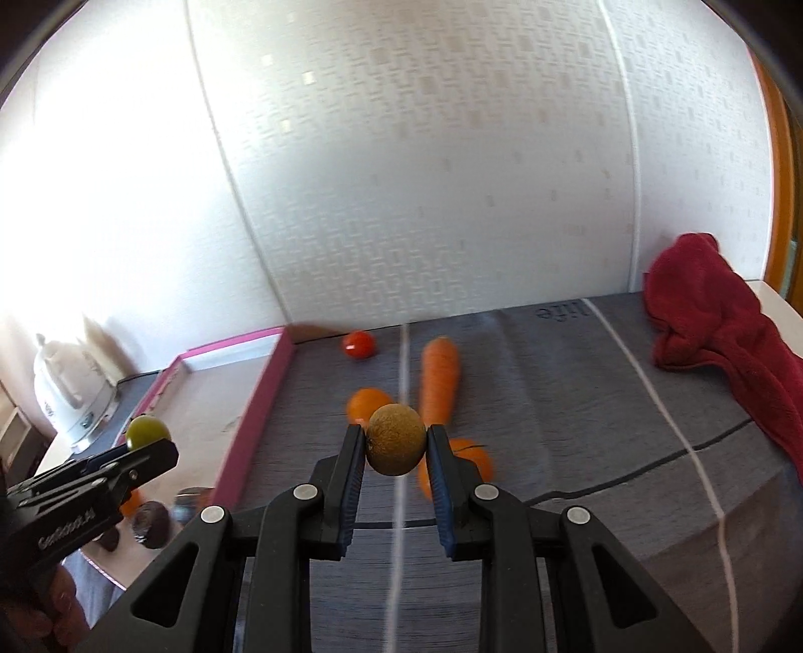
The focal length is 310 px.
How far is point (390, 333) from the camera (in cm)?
31.6
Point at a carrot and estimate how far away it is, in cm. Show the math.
Position in the image: (441, 356)
Opposite edges: (421, 380), (457, 383)
Span in pixels = √((457 - 421)² + (383 - 380)²) = 36 px
Physical span ≈ 2.6 cm
Distance from the camera = focal length × physical span / span in pixels = 310 × 2.6 / 36 = 22.4 cm
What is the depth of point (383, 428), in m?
0.111
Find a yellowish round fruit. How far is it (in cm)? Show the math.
Position in the image: (397, 434)
Opposite edges: (396, 404), (396, 475)
Span in pixels = 475 - 404 = 71 px
Physical span ≈ 2.7 cm
Distance from the camera = focal length × physical span / span in pixels = 310 × 2.7 / 71 = 11.8 cm
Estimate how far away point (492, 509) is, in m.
0.070
